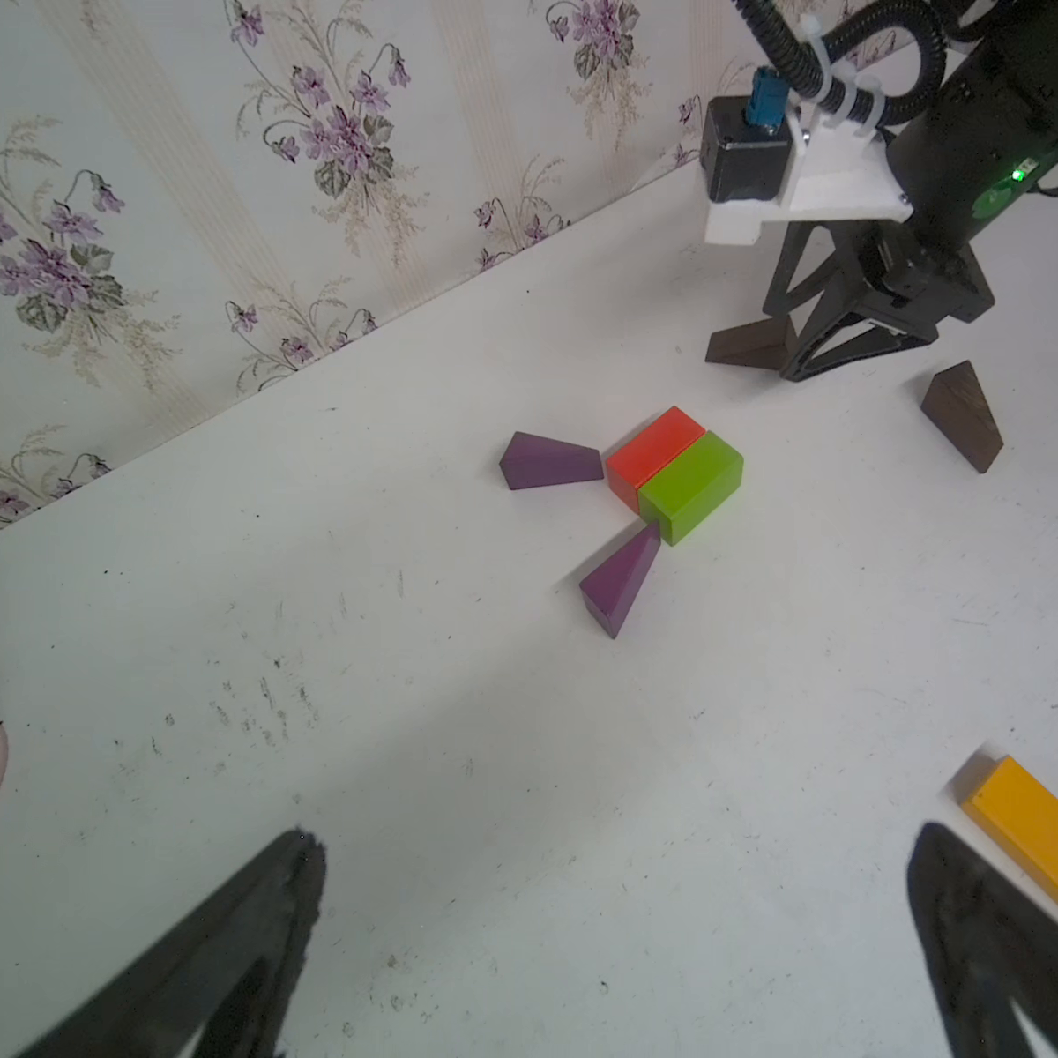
est. length of the green block at pixel (697, 479) (meters): 0.064
width of the green block at pixel (697, 479) in scene (meters): 0.038
sensor-to-green block at pixel (697, 479) distance (meters): 0.349
the red block at pixel (674, 431) depth from viewpoint (meters): 0.368
